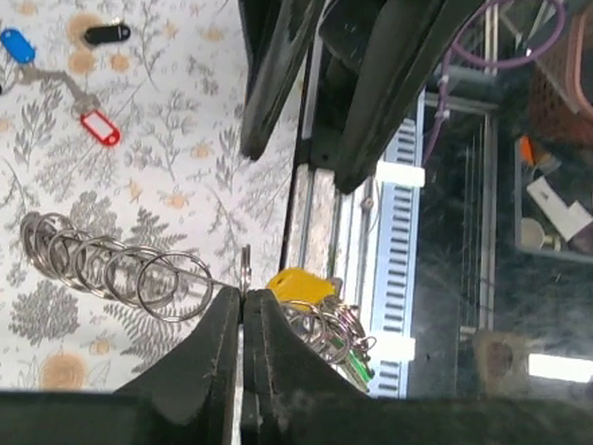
- Measure how far point (x=223, y=331) and point (x=508, y=238) are from each other. I need it in cm. A rough figure will do. Format: JSON
- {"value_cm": 51}
- Measure how far point (x=155, y=182) and point (x=225, y=242) are from each other. I need it in cm. A rough figure will do. Format: JSON
- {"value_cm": 9}
- Measure how far point (x=82, y=75) and point (x=525, y=387) are from each other. I need it in cm. A rough figure will do. Format: JSON
- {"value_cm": 54}
- From this vantage point, how far off is point (x=223, y=331) in cm? A rough figure will do. Format: JSON
- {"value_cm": 10}
- Checking: how far is point (x=525, y=387) from my camera right now in cm? A rough figure will do. Format: JSON
- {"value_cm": 51}
- How far into the scene is point (x=452, y=7), counting from the camera in cm? A rough figure will do. Format: JSON
- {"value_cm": 12}
